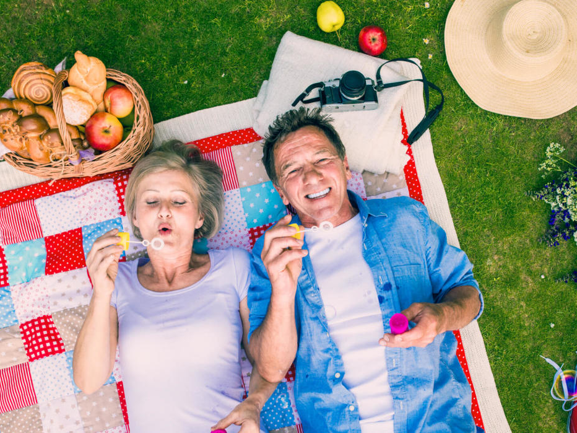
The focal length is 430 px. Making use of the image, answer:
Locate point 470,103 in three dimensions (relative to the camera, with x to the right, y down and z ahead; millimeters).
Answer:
(1455, -899, 3313)

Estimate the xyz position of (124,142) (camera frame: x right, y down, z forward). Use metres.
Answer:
(-1.07, -0.49, 2.94)

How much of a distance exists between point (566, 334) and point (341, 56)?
2819mm

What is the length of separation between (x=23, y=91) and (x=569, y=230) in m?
4.06

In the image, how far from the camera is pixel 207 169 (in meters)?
3.11

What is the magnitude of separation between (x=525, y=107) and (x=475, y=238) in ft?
3.60

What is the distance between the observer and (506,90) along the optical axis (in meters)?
3.20

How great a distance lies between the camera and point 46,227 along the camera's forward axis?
3.46m

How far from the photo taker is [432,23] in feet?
11.0

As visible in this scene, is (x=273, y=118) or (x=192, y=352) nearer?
(x=192, y=352)

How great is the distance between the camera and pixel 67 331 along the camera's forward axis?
335 cm

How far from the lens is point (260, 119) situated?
10.8 feet

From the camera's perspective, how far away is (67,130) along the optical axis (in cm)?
282

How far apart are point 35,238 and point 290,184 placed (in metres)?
2.13

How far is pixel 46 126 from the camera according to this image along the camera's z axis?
9.47 feet

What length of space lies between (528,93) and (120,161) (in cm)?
307

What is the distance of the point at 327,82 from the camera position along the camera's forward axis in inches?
118

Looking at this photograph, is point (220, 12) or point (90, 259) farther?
point (220, 12)

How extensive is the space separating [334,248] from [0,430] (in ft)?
9.33

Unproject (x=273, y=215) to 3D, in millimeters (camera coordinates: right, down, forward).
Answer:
(-106, -10, 3353)

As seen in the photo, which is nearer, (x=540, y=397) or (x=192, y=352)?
(x=192, y=352)
